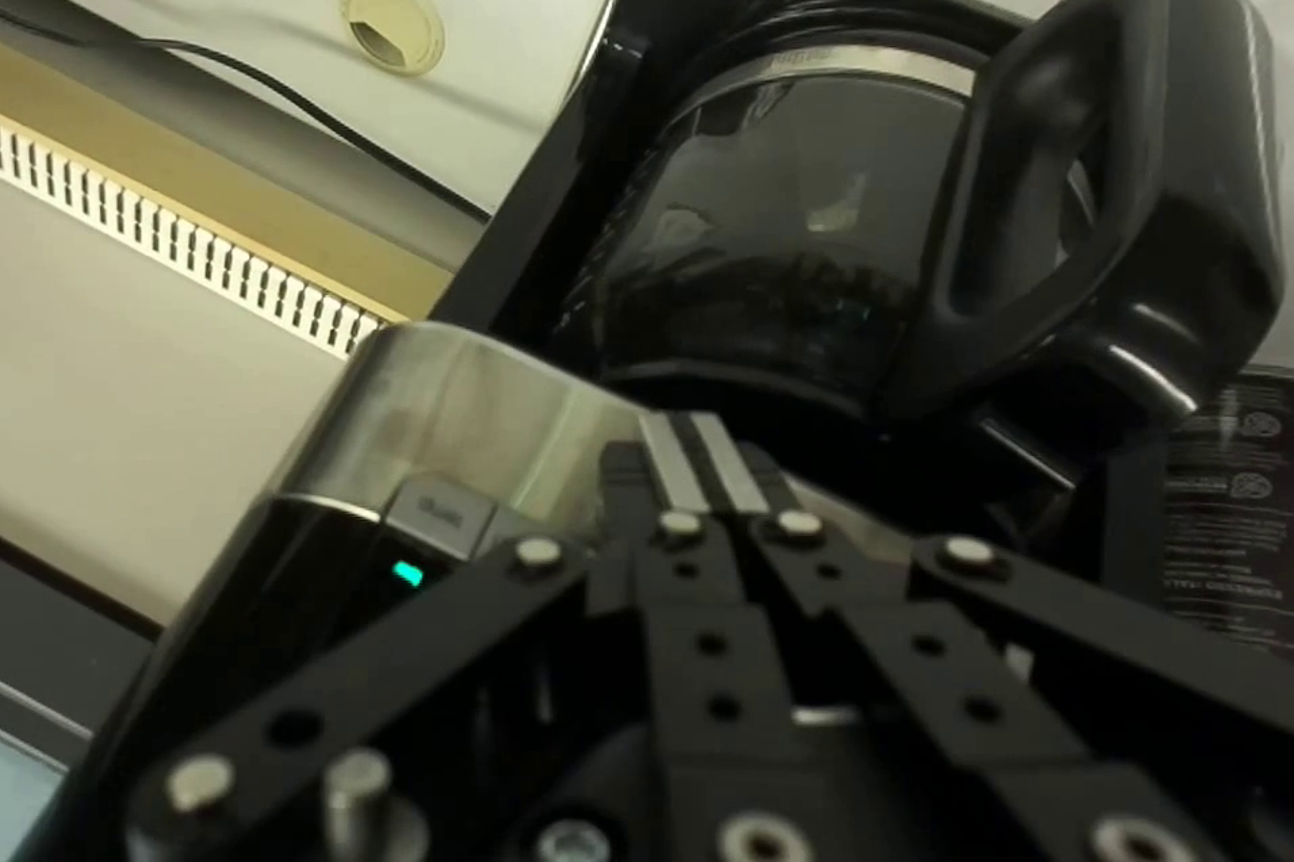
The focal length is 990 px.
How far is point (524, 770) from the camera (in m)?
0.119
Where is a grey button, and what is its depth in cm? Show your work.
Location: (440, 512)
Endpoints: (397, 492), (481, 533)
Size in pixels = √((481 - 397)² + (533 - 492)²) = 93 px
Physical size ≈ 1.6 cm
Depth = focal length · physical size / size in pixels = 990 · 1.6 / 93 = 17.0 cm
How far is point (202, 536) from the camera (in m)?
0.599
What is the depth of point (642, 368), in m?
0.252
